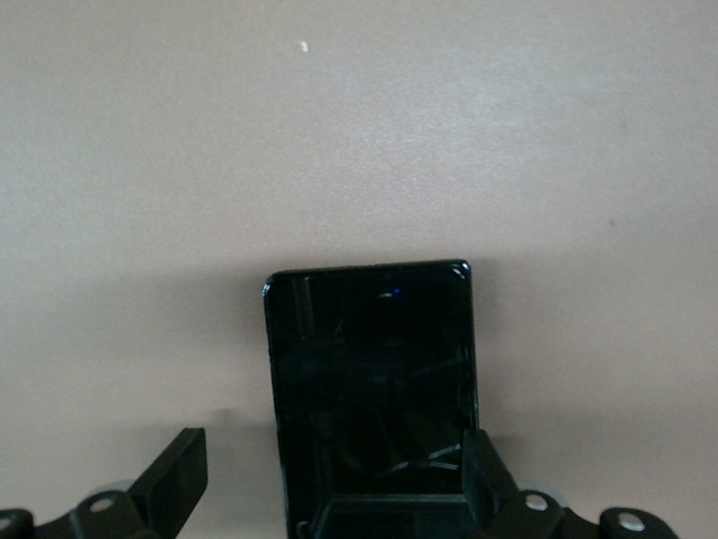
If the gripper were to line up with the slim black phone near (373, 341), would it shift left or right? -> right
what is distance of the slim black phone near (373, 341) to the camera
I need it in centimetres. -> Around 14.7 centimeters.
